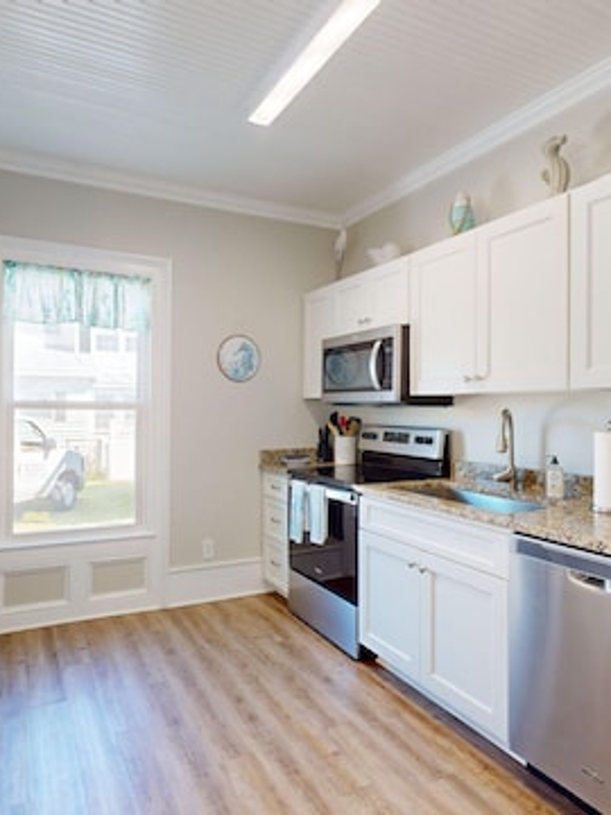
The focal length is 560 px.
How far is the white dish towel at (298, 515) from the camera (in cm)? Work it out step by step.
Endpoints: (297, 480), (297, 543)
Actual size ≈ 38.6 cm
Apparent size = 543 − 480 = 63 px
Distance = focal length × actual size / apparent size = 560 × 38.6 / 63 = 343.1 cm
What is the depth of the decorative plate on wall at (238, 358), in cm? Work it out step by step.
Endpoints: (237, 333), (237, 383)
Actual size ≈ 34.5 cm
Apparent size = 383 − 333 = 50 px
Distance = focal length × actual size / apparent size = 560 × 34.5 / 50 = 386.4 cm
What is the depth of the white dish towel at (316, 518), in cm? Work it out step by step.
Endpoints: (317, 484), (318, 544)
Actual size ≈ 34.2 cm
Apparent size = √((318 − 317)² + (544 − 484)²) = 60 px
Distance = focal length × actual size / apparent size = 560 × 34.2 / 60 = 319.2 cm
